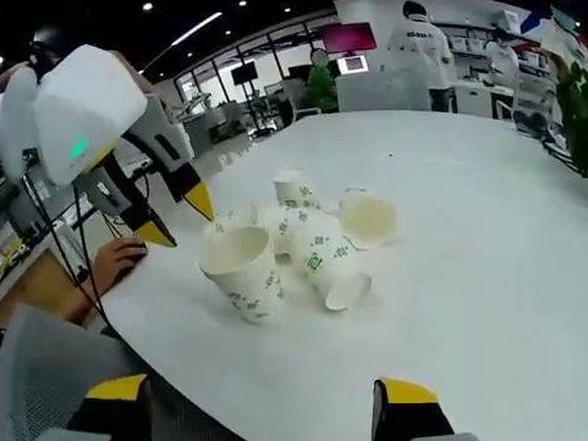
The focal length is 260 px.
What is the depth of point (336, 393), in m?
0.19
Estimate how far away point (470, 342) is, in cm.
17.1
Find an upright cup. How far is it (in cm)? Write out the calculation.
Position in the image: (243, 271)
Opposite edges: (221, 290), (272, 244)
Apparent size = √((272 - 221)² + (290 - 244)²) = 69 px
Physical size ≈ 6.3 cm
Distance = focal length · physical size / apparent size = 260 · 6.3 / 69 = 23.7 cm
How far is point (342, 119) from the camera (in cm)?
91.8
